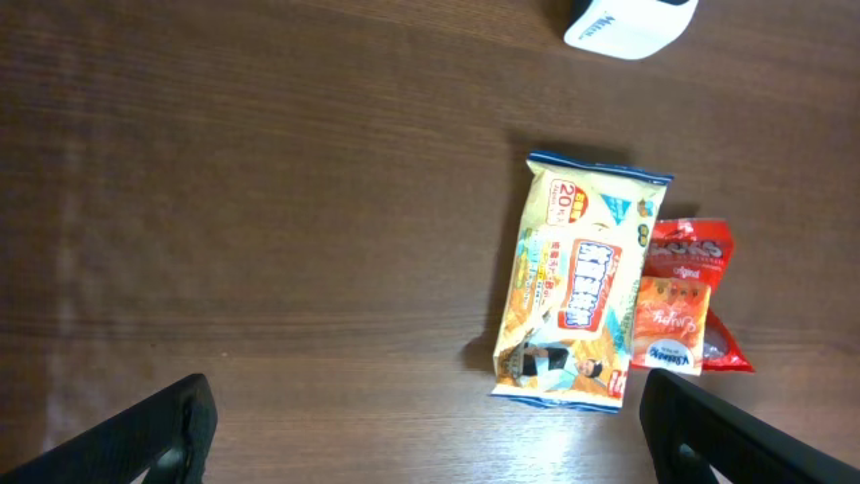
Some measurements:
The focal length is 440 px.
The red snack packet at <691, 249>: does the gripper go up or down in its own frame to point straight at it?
down
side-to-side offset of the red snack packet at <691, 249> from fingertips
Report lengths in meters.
right 0.247 meters
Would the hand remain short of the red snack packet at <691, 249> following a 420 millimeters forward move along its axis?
no
